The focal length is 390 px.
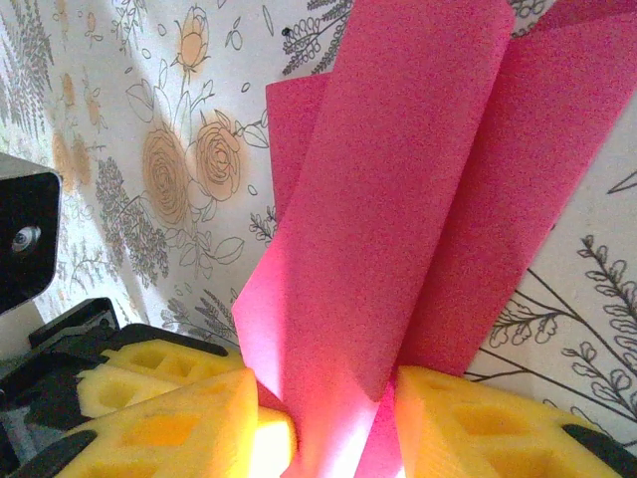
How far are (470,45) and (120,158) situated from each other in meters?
0.174

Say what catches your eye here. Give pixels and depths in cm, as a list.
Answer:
- paper plane (417, 199): 7.4 cm

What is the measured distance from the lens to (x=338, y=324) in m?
0.092

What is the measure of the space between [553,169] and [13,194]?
5.00 inches

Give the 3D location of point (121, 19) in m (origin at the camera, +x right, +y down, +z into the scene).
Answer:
(-0.082, -0.090, 0.158)

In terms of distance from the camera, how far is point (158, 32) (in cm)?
14.0

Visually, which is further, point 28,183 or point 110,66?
point 110,66

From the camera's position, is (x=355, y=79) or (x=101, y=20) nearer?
(x=355, y=79)

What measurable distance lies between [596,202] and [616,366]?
27mm

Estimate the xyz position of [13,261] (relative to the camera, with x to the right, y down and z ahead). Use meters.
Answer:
(-0.088, 0.007, 0.110)

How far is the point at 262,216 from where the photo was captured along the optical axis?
11.9 centimetres

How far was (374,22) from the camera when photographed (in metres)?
0.074

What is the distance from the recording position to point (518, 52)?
62 millimetres

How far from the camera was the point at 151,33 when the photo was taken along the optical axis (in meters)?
0.143

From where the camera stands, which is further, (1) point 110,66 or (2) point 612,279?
(1) point 110,66

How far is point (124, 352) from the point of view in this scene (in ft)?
0.417

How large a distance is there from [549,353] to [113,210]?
0.208 meters

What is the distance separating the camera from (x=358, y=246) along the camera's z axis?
0.084 metres
